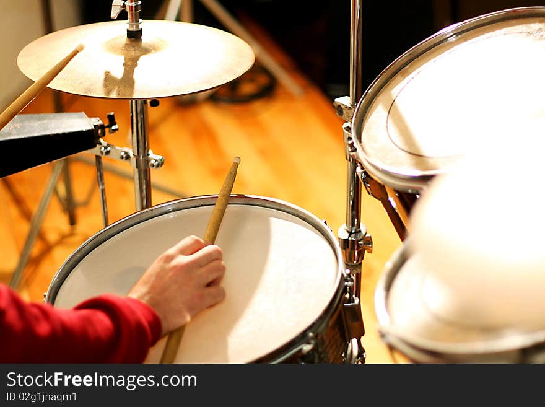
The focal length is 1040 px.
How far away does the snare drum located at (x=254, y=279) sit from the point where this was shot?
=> 1.24 metres
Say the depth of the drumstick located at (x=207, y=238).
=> 1.25 metres
